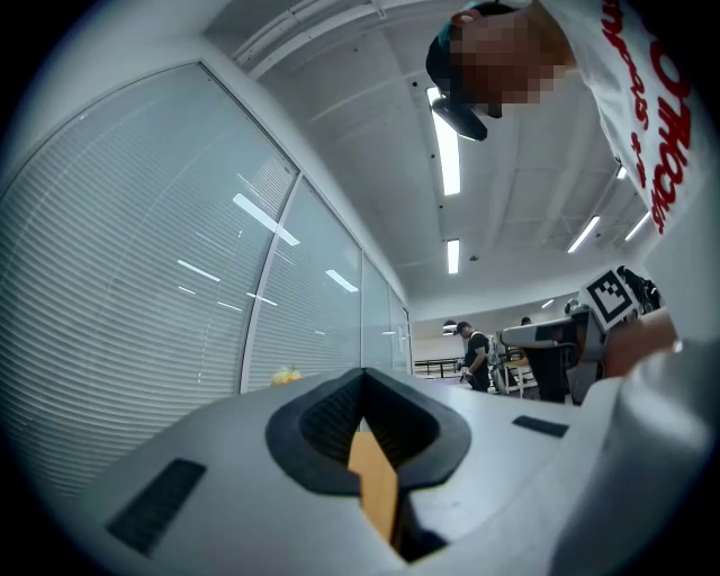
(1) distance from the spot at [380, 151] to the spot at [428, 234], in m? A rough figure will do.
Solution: 1.91 m.
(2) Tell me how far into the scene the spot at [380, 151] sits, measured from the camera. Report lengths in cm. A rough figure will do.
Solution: 190 cm.
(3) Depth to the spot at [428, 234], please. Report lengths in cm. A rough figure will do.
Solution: 325 cm.
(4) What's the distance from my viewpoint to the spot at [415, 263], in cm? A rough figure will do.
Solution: 385 cm.
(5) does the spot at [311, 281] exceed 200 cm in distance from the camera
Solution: No.
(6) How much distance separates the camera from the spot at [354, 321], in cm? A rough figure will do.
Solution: 147 cm.
